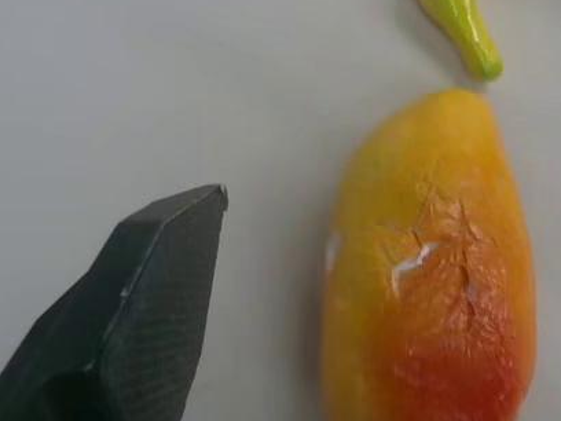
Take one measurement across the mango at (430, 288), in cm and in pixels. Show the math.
Physical span ≈ 4.7 cm
Edges: (325, 288), (534, 288)
Span in the image = 534 - 325 = 209 px
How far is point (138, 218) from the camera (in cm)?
7.7
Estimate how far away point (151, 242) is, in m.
0.068
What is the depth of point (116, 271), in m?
0.065
